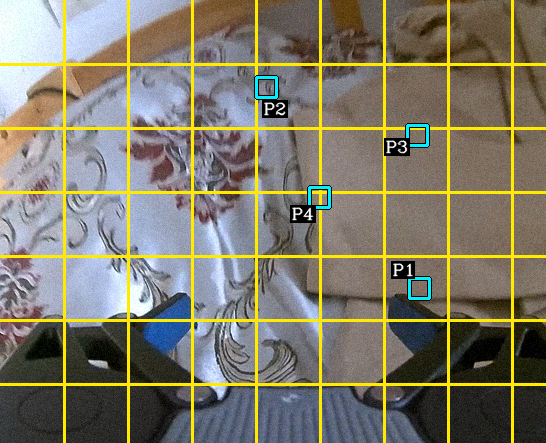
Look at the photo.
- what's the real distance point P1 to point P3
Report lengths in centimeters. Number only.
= 18.1
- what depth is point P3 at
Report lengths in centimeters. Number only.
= 30.2
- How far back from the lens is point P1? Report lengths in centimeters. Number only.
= 18.7
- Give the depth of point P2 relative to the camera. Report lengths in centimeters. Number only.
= 42.3
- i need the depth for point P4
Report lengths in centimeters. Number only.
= 27.1
